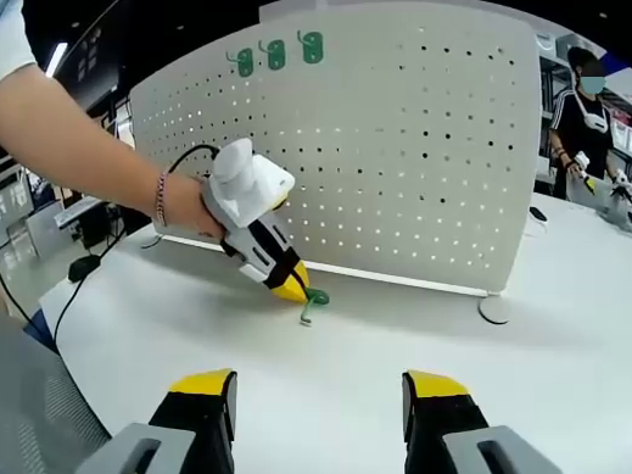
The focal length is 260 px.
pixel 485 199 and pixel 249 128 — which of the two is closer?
pixel 485 199

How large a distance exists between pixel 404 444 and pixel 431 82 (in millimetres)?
350

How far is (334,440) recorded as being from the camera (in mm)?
160

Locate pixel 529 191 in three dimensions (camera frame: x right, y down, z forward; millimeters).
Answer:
(252, -58, 225)

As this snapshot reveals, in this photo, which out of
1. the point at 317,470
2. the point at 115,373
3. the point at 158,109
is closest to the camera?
the point at 317,470

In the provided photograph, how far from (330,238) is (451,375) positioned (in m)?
0.24

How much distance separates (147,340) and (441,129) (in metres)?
0.44

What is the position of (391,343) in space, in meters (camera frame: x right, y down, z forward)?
(0.082, 0.114, 0.254)

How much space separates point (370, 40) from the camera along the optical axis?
22.8 cm

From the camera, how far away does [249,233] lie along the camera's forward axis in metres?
0.28

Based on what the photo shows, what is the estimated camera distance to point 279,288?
0.969 feet

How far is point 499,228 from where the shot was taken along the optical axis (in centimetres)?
26.0

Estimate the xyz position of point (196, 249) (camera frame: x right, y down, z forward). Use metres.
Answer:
(-0.241, 0.022, 0.483)

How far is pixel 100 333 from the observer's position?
0.855 ft

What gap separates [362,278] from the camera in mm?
368

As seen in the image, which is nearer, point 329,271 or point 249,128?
point 249,128

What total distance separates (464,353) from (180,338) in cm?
33.2

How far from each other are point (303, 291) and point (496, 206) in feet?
0.86

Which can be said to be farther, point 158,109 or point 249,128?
point 158,109

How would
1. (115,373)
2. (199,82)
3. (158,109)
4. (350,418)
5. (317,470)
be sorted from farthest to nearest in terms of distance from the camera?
1. (158,109)
2. (199,82)
3. (115,373)
4. (350,418)
5. (317,470)

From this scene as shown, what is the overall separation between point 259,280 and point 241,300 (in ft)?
0.24

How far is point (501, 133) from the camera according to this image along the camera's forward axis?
21.6cm

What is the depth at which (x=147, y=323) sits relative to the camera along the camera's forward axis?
0.945 feet
